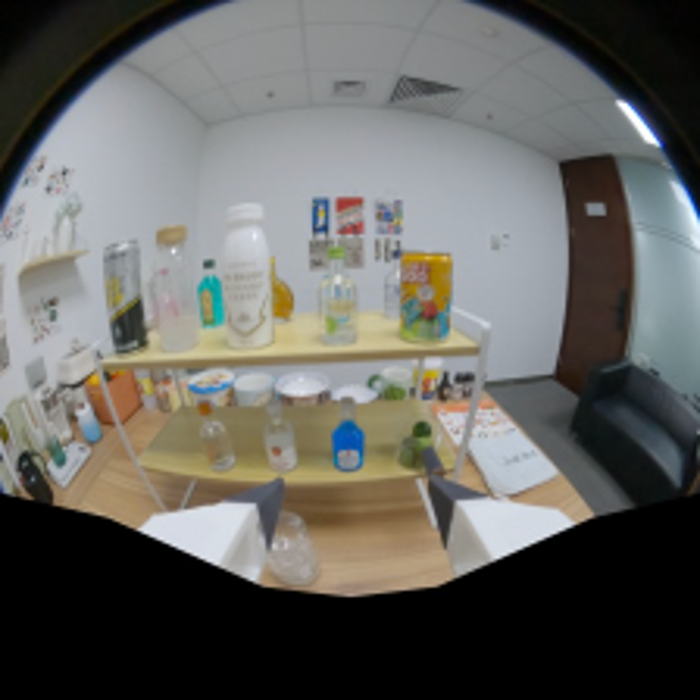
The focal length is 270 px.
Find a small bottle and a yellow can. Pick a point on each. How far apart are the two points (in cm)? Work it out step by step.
Small bottle: pixel (348, 439), depth ≈ 31.4 cm
Yellow can: pixel (426, 279), depth ≈ 25.2 cm
Difference across the image ≈ 19.0 cm
Depth difference = 31.4 − 25.2 = 6.2 cm
Distance = √(difference across the image² + depth difference²) = √(19.0² + 6.2²) = 20.0 cm
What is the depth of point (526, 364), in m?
2.40
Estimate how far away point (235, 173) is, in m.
1.66
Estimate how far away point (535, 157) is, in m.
1.70
